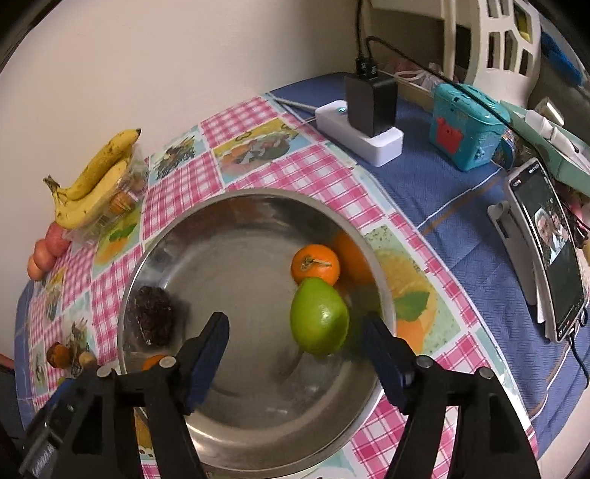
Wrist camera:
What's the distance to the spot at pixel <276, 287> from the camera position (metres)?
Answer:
0.187 m
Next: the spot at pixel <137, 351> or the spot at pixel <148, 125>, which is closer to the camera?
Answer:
the spot at pixel <137, 351>
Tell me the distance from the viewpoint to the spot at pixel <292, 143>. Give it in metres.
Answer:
0.268 m
